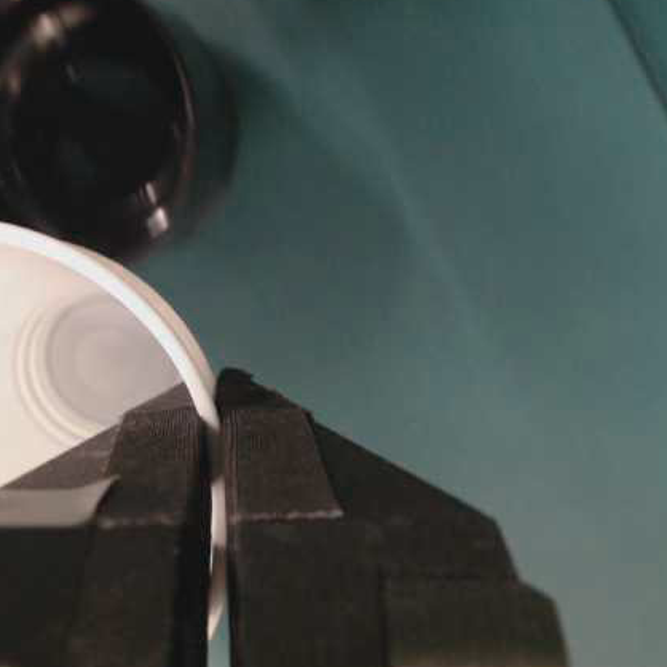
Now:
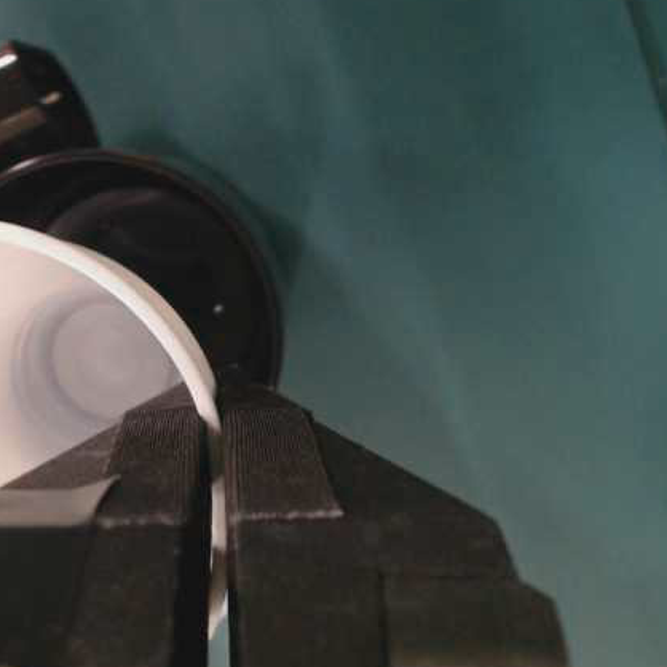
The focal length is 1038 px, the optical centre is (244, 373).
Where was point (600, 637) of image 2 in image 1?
[580, 422]
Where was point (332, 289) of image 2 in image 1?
[279, 115]
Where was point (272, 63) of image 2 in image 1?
out of view
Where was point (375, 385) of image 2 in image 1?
[330, 200]
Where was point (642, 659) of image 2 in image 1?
[624, 440]
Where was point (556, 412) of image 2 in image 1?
[502, 203]
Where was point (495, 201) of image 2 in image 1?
[415, 10]
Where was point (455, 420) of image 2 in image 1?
[409, 224]
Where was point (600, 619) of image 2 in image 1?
[577, 404]
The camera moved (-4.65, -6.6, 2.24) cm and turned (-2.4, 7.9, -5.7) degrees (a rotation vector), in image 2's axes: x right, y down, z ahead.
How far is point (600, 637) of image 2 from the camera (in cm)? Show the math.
Same point in image 1: (580, 422)
Lens distortion: small
Corrected for the turn = (580, 422) rotated by (2.4, -7.9, 5.7) degrees = (423, 403)
Parallax in y = 403 - 637 = -234 px
Pixels from centre = 403 - 373 = 30 px
Depth = (focal length * move down - pixels from centre * move ahead) / parallax = (1038 * (-6.6) - 30 * 2.24) / (-234) = (-6850.8 - 67.2) / (-234) = -6918 / (-234) = 29.6 cm
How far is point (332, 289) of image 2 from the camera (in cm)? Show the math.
Same point in image 1: (279, 115)
Lens distortion: small
Corrected for the turn = (279, 115) rotated by (2.4, -7.9, 5.7) degrees = (163, 65)
Parallax in y = 65 - 289 = -224 px
Pixels from centre = 65 - 373 = -308 px
Depth = (focal length * move down - pixels from centre * move ahead) / parallax = (1038 * (-6.6) - (-308) * 2.24) / (-224) = (-6850.8 - (-689.92)) / (-224) = -6160.88 / (-224) = 27.5 cm
